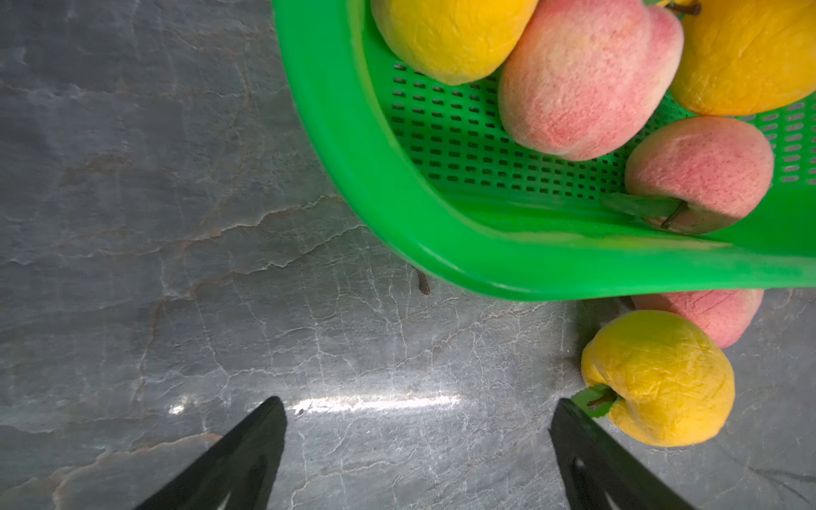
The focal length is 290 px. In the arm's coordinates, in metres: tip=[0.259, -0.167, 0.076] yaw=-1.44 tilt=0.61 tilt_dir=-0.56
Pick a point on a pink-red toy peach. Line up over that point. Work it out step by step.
Pink-red toy peach: pixel (721, 310)
Going straight down, the gripper lands at: (365, 349)
Error right in the image ≈ 0.209 m
Error up in the image ≈ 0.014 m
Image right, in the arm's axes = (cos(yaw), sin(yaw)) = (cos(-1.44), sin(-1.44)) = (0.130, -0.991)
Image up, in the arm's axes = (-sin(yaw), cos(yaw)) = (0.991, 0.130)
Move = error right × image right + error up × image up = 0.209 × (0.130, -0.991) + 0.014 × (0.991, 0.130) = (0.041, -0.205) m
New position = tip + move = (0.259, -0.167) + (0.041, -0.205) = (0.300, -0.372) m
Length of the move = √(0.041² + (-0.205)²) = 0.209 m
Lined up to begin with (within 0.02 m)? 0.209 ≥ 0.02, so no
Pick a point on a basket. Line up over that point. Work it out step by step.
Basket: pixel (426, 151)
Going straight down, the gripper lands at: (365, 349)
Error right in the image ≈ 0.034 m
Error up in the image ≈ 0.102 m
Image right, in the arm's axes = (cos(yaw), sin(yaw)) = (cos(-1.44), sin(-1.44)) = (0.130, -0.991)
Image up, in the arm's axes = (-sin(yaw), cos(yaw)) = (0.991, 0.130)
Move = error right × image right + error up × image up = 0.034 × (0.130, -0.991) + 0.102 × (0.991, 0.130) = (0.106, -0.020) m
New position = tip + move = (0.259, -0.167) + (0.106, -0.020) = (0.365, -0.187) m
Length of the move = √(0.106² + (-0.020)²) = 0.108 m
Lined up to begin with (within 0.02 m)? 0.108 ≥ 0.02, so no
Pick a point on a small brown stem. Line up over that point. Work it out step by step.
Small brown stem: pixel (681, 209)
Going straight down, the gripper lands at: (365, 349)
Error right in the image ≈ 0.198 m
Error up in the image ≈ 0.074 m
Image right, in the arm's axes = (cos(yaw), sin(yaw)) = (cos(-1.44), sin(-1.44)) = (0.130, -0.991)
Image up, in the arm's axes = (-sin(yaw), cos(yaw)) = (0.991, 0.130)
Move = error right × image right + error up × image up = 0.198 × (0.130, -0.991) + 0.074 × (0.991, 0.130) = (0.099, -0.187) m
New position = tip + move = (0.259, -0.167) + (0.099, -0.187) = (0.358, -0.354) m
Length of the move = √(0.099² + (-0.187)²) = 0.212 m
Lined up to begin with (within 0.02 m)? 0.212 ≥ 0.02, so no
